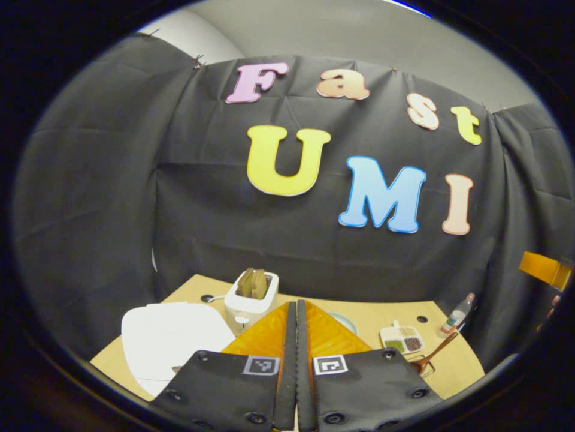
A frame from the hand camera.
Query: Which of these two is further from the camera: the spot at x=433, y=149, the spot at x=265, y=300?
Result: The spot at x=433, y=149
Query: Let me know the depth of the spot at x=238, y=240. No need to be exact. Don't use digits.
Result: Eighty-two centimetres
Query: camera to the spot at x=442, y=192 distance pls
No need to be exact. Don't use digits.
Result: Sixty-three centimetres
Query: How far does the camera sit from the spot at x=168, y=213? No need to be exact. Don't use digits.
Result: Eighty-five centimetres
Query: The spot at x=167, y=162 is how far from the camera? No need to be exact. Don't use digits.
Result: Eighty-three centimetres
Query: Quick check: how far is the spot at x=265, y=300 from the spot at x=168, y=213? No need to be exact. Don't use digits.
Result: Seventy-two centimetres
